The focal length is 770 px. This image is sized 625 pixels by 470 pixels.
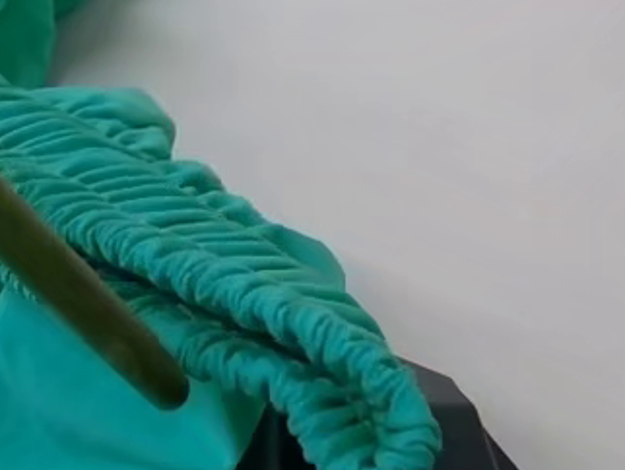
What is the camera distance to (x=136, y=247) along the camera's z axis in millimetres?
79

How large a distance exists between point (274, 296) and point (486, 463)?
24 mm

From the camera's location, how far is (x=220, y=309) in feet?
0.245

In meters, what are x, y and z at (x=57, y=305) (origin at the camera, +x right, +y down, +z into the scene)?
(-0.023, 0.006, 0.066)

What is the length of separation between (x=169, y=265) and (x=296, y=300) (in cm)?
1.4

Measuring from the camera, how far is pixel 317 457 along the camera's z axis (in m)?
0.064

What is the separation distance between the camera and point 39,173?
0.091m

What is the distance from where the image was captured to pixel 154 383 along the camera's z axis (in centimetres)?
7.3

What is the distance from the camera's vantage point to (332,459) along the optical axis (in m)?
0.064

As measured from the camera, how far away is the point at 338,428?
0.217 ft

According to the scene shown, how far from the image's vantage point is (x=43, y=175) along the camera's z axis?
0.299 feet

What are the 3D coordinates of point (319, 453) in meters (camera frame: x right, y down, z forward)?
(0.001, 0.019, 0.064)

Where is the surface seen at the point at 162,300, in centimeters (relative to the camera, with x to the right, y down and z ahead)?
(-1.6, 0.7, 7.8)

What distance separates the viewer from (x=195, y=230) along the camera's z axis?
0.085 m
